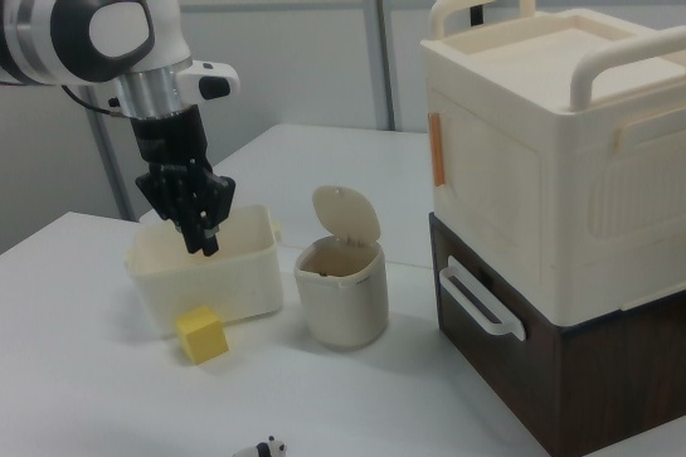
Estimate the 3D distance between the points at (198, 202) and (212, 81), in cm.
14.6
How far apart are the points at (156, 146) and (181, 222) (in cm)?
11.2
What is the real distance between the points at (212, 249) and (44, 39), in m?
0.307
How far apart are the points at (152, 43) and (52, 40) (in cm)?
11.4
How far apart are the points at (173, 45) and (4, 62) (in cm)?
16.1
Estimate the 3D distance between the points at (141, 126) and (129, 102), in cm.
3.0
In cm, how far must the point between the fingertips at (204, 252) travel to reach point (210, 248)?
2.4
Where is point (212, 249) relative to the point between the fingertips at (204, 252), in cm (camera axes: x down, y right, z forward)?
-0.2, 1.3, -2.0
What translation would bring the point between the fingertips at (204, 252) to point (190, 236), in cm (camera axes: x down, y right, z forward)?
-1.9, -1.5, -0.8
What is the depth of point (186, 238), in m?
0.919
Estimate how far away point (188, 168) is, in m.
0.852
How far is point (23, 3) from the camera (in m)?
0.685
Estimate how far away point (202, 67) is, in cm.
81.2
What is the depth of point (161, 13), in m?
0.761
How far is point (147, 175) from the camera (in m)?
0.903
